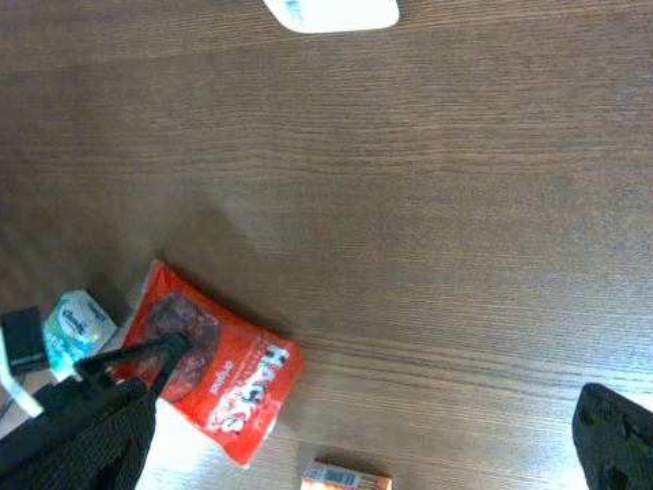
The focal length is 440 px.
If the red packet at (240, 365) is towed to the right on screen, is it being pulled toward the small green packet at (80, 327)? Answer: No.
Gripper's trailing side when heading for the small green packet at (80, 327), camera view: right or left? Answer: Right.
